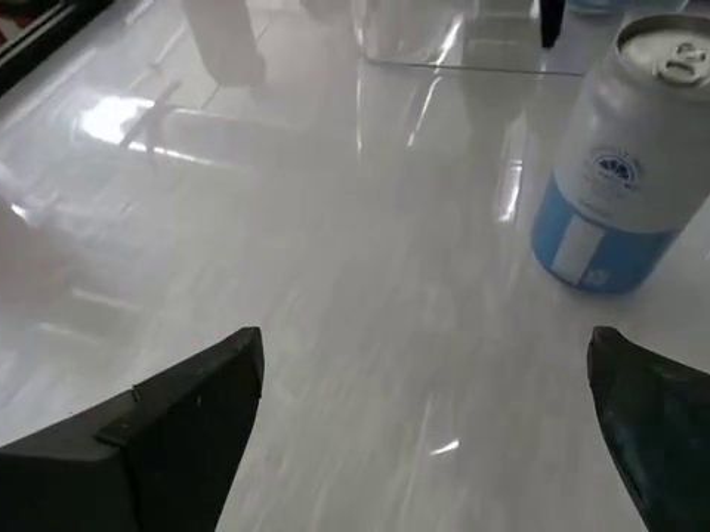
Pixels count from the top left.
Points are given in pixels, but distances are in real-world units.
Q1. How far is point (656,247) located from point (195,469)? Round it.
A1. ~0.22 m.

Q2. I'd like the distance from the camera to point (506,110). Round it.
A2. ~0.35 m.

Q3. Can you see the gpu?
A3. Nope.

Q4. How far is it from point (95,358) over to the can at (647,155)? Round it. Don't guess: give None if it isn't shown.
A4. ~0.28 m.

